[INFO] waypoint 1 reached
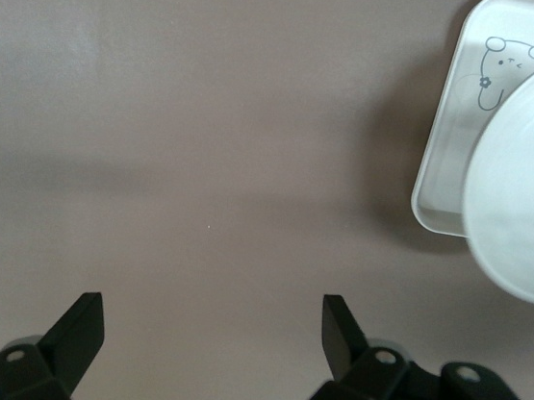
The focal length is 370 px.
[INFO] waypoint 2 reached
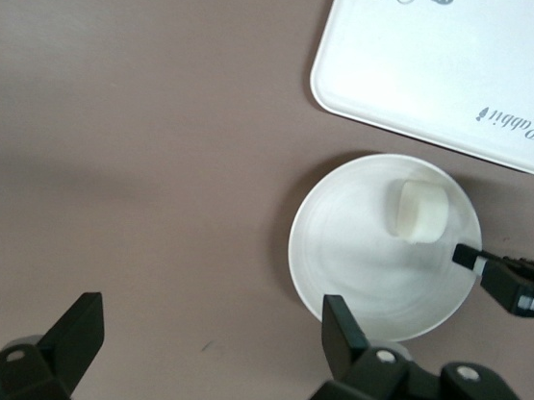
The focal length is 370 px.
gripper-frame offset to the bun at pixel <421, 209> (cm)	20.0 to the right, 0.8 up, 21.6 forward
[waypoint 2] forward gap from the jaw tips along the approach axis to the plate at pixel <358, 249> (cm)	25.7
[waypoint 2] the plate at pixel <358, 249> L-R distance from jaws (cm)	14.9 to the right
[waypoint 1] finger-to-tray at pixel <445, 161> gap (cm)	29.5
